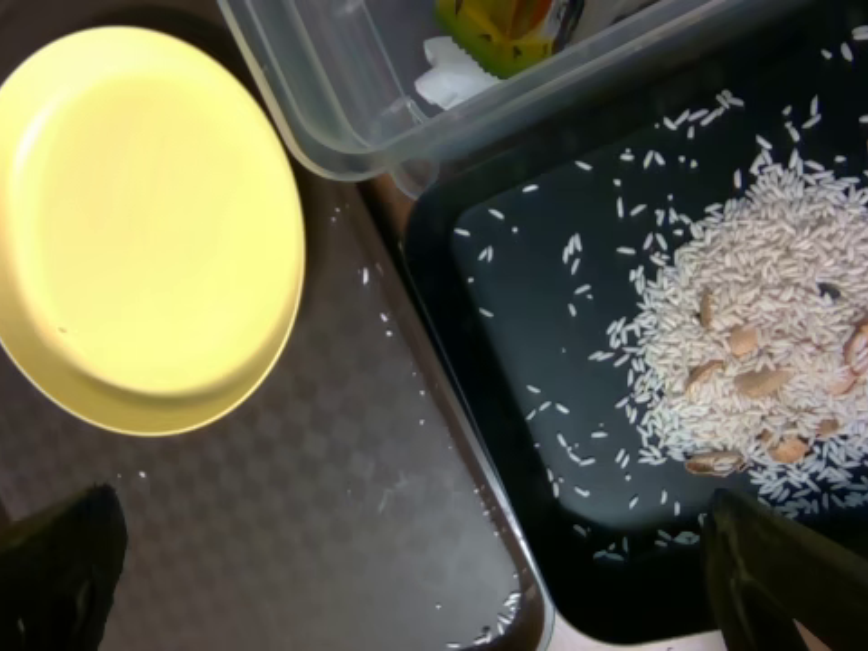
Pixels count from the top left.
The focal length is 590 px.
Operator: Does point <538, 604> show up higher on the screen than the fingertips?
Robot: No.
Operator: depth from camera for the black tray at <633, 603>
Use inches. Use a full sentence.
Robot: Seen from the camera, the black tray at <633, 603> lies at a depth of 9.7 in.
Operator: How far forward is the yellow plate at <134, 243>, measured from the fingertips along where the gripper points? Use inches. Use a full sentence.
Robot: Measured along the approach axis, the fingertips are short of the yellow plate by 8.1 in.
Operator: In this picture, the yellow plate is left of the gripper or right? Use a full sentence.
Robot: The side of the gripper that the yellow plate is on is the left.
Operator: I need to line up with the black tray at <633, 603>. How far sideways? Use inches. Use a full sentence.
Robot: Lining my fingers up with the black tray at <633, 603> takes a sideways move of 3.8 in to the right.
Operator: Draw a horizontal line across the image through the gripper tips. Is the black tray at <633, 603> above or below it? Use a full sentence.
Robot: In the image, the black tray at <633, 603> is below the gripper tips.
